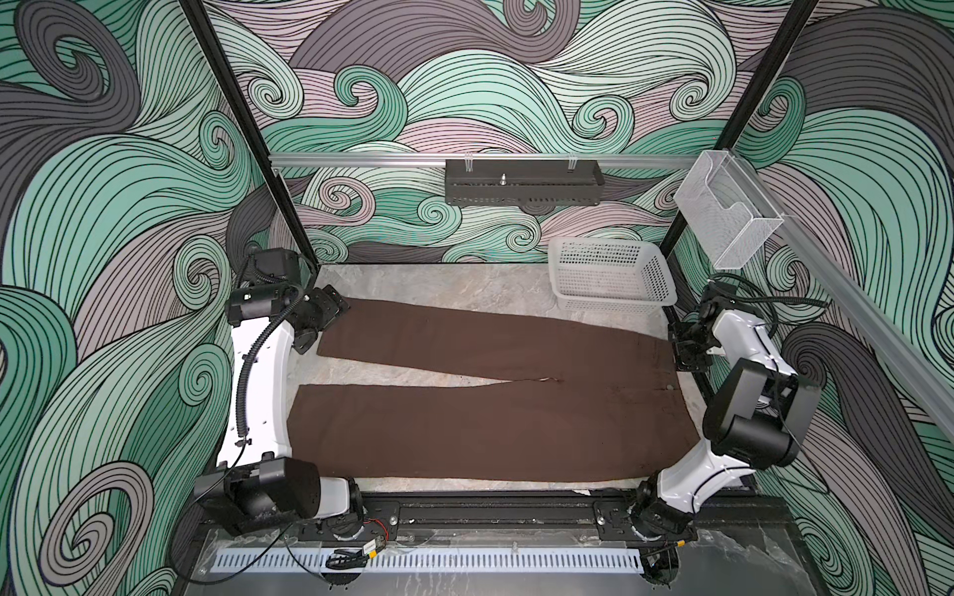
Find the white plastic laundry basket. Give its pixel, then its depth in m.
(587, 276), 1.216 m
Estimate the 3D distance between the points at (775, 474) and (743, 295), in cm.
41.2
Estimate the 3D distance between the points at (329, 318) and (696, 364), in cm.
78.3
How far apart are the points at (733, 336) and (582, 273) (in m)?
0.65
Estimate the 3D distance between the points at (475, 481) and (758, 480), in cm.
66.7
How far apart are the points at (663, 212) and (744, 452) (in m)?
0.85
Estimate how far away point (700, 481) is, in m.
0.56
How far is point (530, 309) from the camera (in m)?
1.13
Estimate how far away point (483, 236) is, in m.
1.22
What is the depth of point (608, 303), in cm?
105.0
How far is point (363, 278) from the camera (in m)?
1.22
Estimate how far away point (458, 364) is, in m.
0.99
